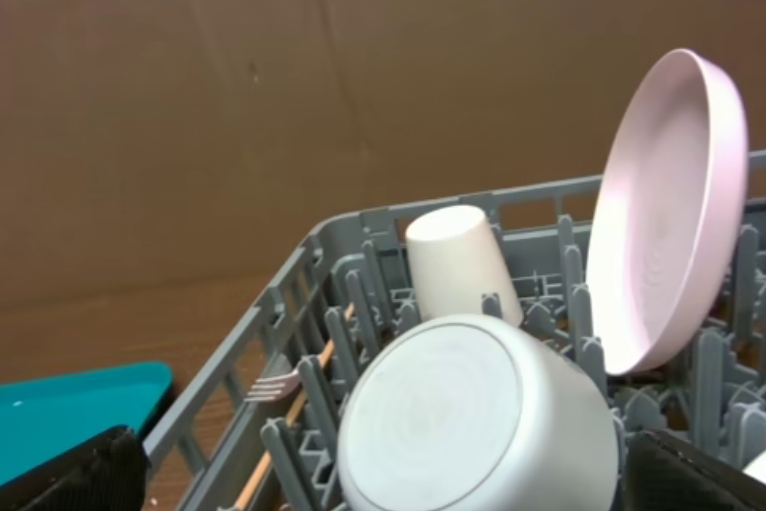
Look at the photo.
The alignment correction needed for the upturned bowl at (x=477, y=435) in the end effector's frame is 3cm to the right and 6cm down.
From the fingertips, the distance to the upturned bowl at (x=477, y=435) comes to 10cm.
